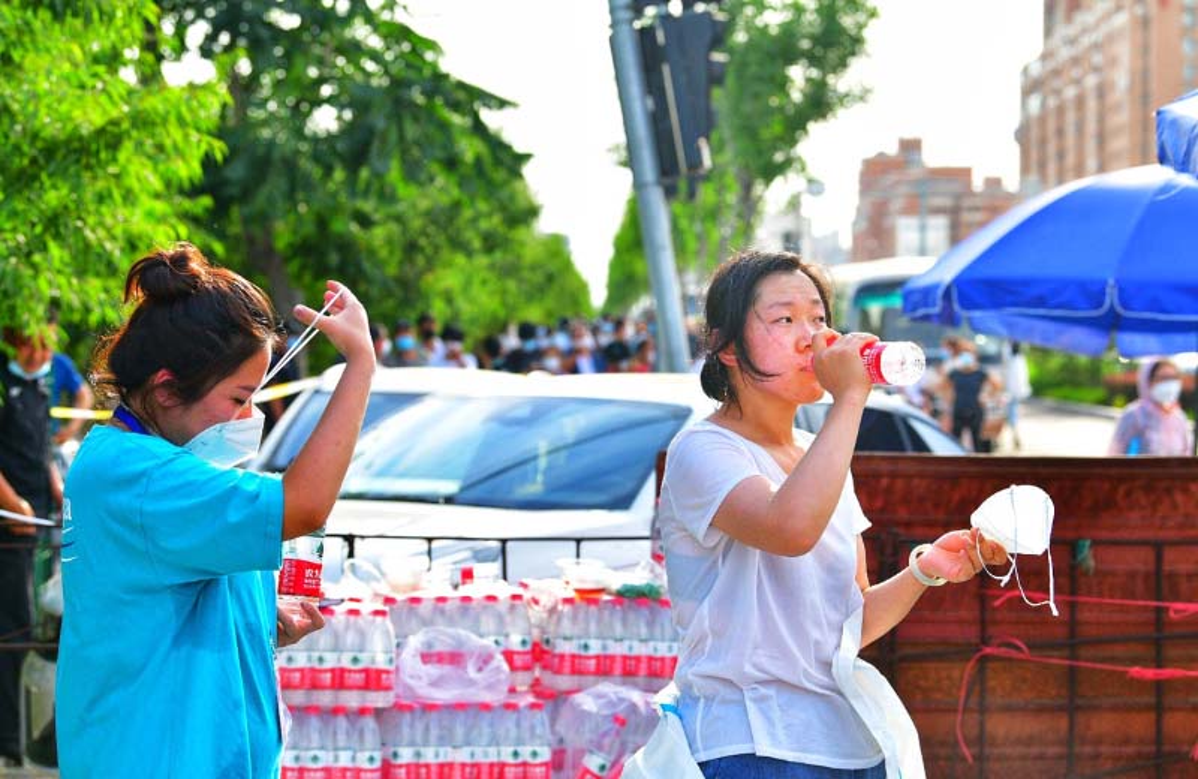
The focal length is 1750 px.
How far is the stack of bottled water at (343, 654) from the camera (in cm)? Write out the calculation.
Opposite edges: (278, 654), (395, 654)
Real size ≈ 31.8 cm
Apparent size = 395 − 278 = 117 px
Depth = focal length × real size / apparent size = 1750 × 31.8 / 117 = 475.6 cm
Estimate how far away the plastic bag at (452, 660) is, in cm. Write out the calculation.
Opposite edges: (395, 666), (509, 667)
Real size ≈ 31.2 cm
Apparent size = √((509 − 395)² + (667 − 666)²) = 114 px
Depth = focal length × real size / apparent size = 1750 × 31.2 / 114 = 478.9 cm
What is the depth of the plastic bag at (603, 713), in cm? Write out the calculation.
Opposite edges: (556, 718), (657, 718)
Real size ≈ 27.8 cm
Apparent size = 657 − 556 = 101 px
Depth = focal length × real size / apparent size = 1750 × 27.8 / 101 = 481.7 cm
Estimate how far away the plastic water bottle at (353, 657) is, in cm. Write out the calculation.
Opposite edges: (353, 607), (351, 706)
Real size ≈ 26.8 cm
Apparent size = √((353 − 351)² + (706 − 607)²) = 99 px
Depth = focal length × real size / apparent size = 1750 × 26.8 / 99 = 473.7 cm
